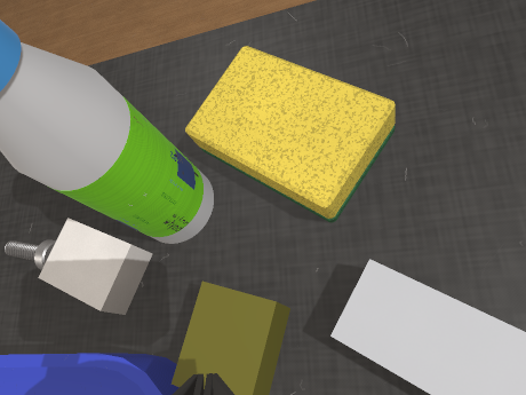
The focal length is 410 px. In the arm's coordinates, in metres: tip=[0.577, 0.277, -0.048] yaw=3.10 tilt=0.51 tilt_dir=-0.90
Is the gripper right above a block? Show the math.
Block: pixel (233, 342)
Going straight down, the gripper lands at: (235, 382)
Gap right in the picture ≈ -0.001 m
Gap up in the picture ≈ 0.016 m
Picture right, in the arm's axes = (cos(yaw), sin(yaw)) = (cos(3.10), sin(3.10)) = (-0.999, 0.042)
Picture up, in the arm's axes = (-sin(yaw), cos(yaw)) = (-0.042, -0.999)
Move = gap right × picture right + gap up × picture up = -0.001 × (-0.999, 0.042) + 0.016 × (-0.042, -0.999) = (0.000, -0.016) m
Goal = tip + move = (0.577, 0.277) + (0.000, -0.016) = (0.577, 0.261) m
Distance to move = √(0.000² + (-0.016)²) = 0.016 m
Lined up (within 0.02 m)? 0.016 < 0.02, so yes
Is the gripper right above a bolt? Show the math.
Bolt: pixel (30, 251)
Going straight down, the gripper lands at: (235, 382)
Gap right in the picture ≈ -0.136 m
Gap up in the picture ≈ 0.077 m
Picture right, in the arm's axes = (cos(yaw), sin(yaw)) = (cos(3.10), sin(3.10)) = (-0.999, 0.042)
Picture up, in the arm's axes = (-sin(yaw), cos(yaw)) = (-0.042, -0.999)
Move = gap right × picture right + gap up × picture up = -0.136 × (-0.999, 0.042) + 0.077 × (-0.042, -0.999) = (0.133, -0.083) m
Goal = tip + move = (0.577, 0.277) + (0.133, -0.083) = (0.710, 0.194) m
Distance to move = √(0.133² + (-0.083)²) = 0.157 m
Lined up (within 0.02 m)? 0.157 ≥ 0.02, so no
